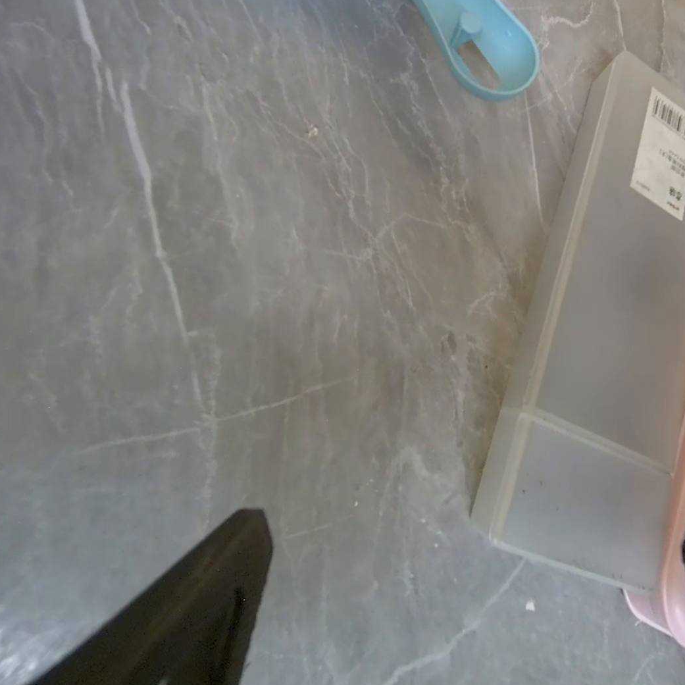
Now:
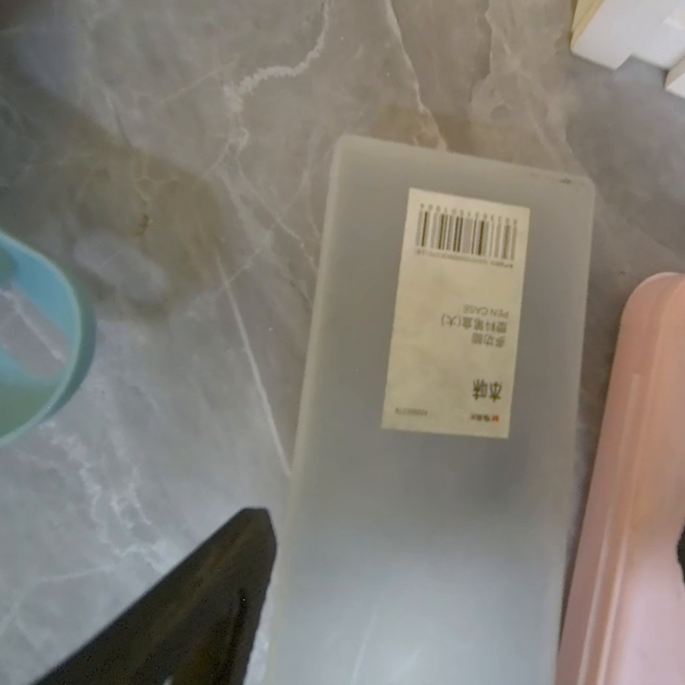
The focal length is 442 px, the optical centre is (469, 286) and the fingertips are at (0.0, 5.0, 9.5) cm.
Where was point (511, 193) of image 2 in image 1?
out of view
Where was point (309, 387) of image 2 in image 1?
[597, 153]
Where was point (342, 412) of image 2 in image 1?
[613, 170]
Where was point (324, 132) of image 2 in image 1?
[583, 60]
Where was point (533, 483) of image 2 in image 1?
out of view
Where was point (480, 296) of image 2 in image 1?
[676, 149]
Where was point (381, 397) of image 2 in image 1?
[631, 172]
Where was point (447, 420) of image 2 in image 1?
[657, 198]
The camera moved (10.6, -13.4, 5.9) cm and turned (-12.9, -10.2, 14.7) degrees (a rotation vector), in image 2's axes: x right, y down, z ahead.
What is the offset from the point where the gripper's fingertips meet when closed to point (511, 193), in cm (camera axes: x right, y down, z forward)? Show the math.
Match in image 1: out of view, so can't triangulate
Depth: about 11.6 cm
Right of the camera = (x - centre x) * depth / focal length = (511 - 469) * 11.6 / 442 = 1.1 cm
Down from the camera = (y - centre y) * depth / focal length = (193 - 286) * 11.6 / 442 = -2.4 cm
Offset = (right, down, depth) - fingertips = (1.1, -2.4, 11.6) - (0.0, 5.0, 9.5) = (1.1, -7.4, 2.1) cm
If I closed now, would that point be between the fingertips? no
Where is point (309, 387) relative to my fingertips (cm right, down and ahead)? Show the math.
Match in image 1: (597, 153)
Lens distortion: small
With the camera's turn undone = (597, 153) rotated by (12.9, 10.2, -14.7) degrees = (647, -25)
Shift in y = -25 - 387 = -412 px
Pixels from centre = -25 - 286 = -311 px
Depth = (focal length * move down - pixels from centre * move ahead) / shift = (442 * (-13.4) - (-311) * 5.9) / (-412) = (-5922.8 - (-1834.9)) / (-412) = -4087.9 / (-412) = 9.9 cm
Right of the camera: about -3.6 cm
Down from the camera: about 2.1 cm
Offset = (right, down, depth) - fingertips = (-3.6, 2.1, 9.9) - (0.0, 5.0, 9.5) = (-3.6, -2.9, 0.4) cm
If I closed now, would that point be between the fingertips? no
